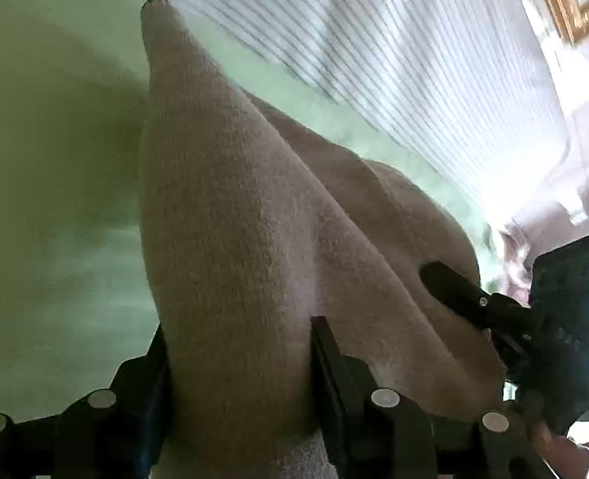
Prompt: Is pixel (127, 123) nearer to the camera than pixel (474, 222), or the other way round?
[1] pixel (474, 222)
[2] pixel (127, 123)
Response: [2]

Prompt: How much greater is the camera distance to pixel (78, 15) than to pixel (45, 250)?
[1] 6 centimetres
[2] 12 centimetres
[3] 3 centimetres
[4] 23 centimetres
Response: [3]

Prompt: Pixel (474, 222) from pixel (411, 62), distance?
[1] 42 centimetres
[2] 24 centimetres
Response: [1]

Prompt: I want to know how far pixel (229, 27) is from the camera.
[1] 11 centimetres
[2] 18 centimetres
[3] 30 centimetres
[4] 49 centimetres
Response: [3]

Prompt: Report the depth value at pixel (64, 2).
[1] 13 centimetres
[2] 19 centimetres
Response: [2]

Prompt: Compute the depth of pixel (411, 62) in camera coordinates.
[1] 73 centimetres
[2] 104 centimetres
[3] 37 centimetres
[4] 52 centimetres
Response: [3]

